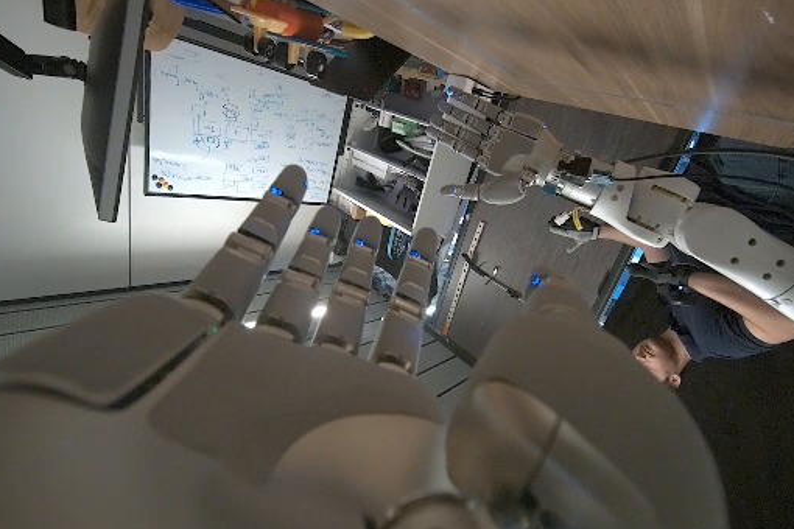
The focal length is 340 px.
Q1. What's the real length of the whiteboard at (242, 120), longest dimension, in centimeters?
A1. approximately 110.5 cm

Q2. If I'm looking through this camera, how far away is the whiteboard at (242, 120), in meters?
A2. approximately 2.042 m

